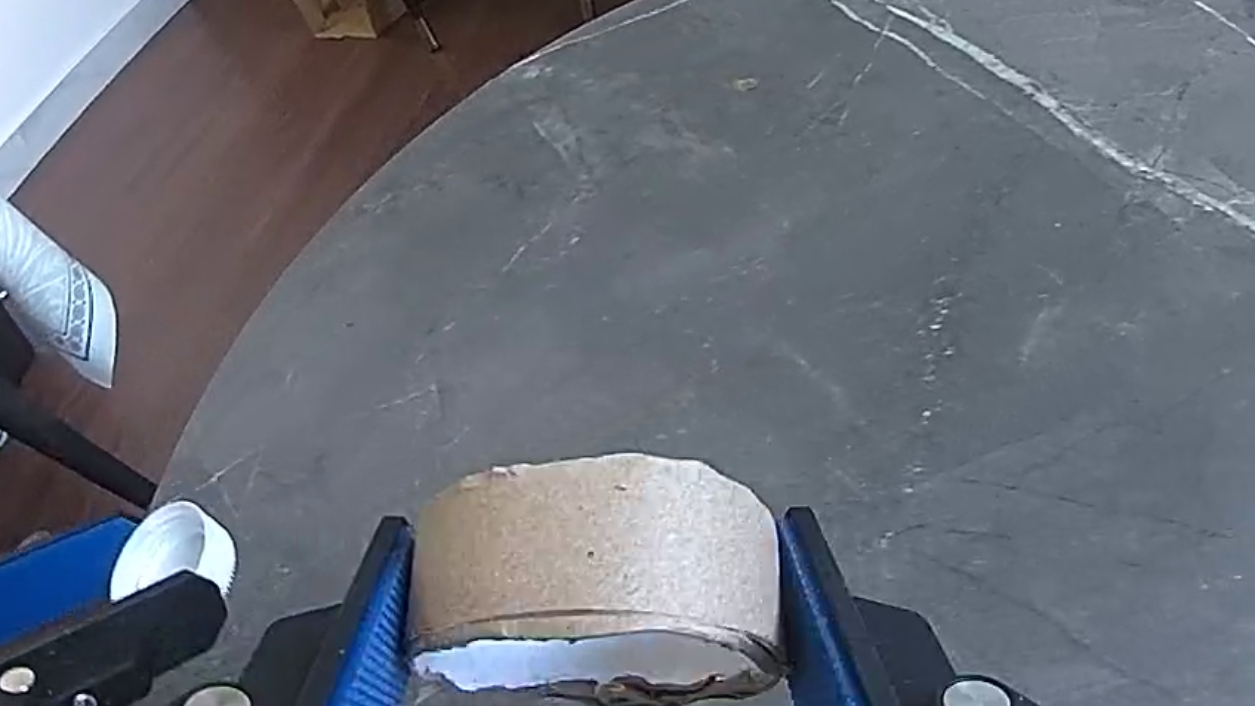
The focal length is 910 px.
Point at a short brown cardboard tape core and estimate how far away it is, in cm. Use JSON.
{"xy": [598, 575], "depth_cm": 9.2}
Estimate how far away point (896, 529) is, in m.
0.171
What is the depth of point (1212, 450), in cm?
15.7
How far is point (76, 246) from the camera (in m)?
1.458
